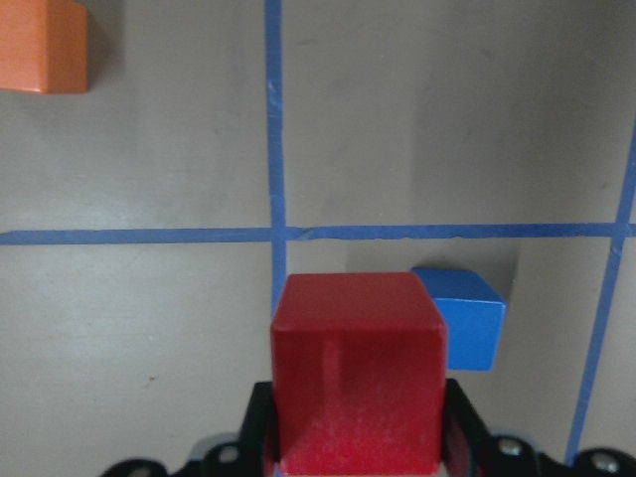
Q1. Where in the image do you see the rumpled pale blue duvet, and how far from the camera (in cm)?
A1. I can't see the rumpled pale blue duvet here.

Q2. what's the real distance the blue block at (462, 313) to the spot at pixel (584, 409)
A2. ~17.8 cm

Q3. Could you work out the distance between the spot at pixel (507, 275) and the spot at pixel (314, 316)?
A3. ~23.8 cm

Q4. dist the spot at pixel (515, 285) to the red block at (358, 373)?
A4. ~23.8 cm

